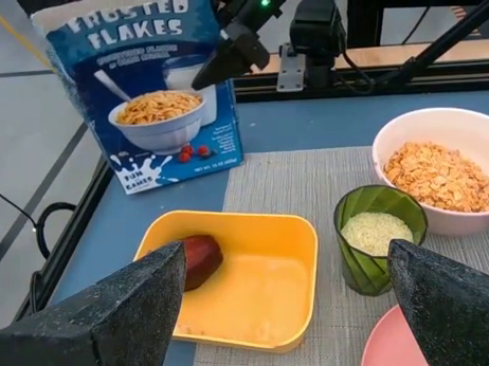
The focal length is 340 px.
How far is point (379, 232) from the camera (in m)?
0.366
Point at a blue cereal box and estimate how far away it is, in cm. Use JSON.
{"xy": [132, 46], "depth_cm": 40.9}
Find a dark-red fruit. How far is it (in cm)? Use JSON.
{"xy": [201, 246], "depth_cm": 41.0}
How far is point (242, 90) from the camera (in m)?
0.684
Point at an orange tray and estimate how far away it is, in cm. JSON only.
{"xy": [248, 310], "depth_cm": 40.6}
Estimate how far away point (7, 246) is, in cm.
162.2
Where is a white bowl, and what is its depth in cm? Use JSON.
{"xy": [161, 136], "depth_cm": 48.9}
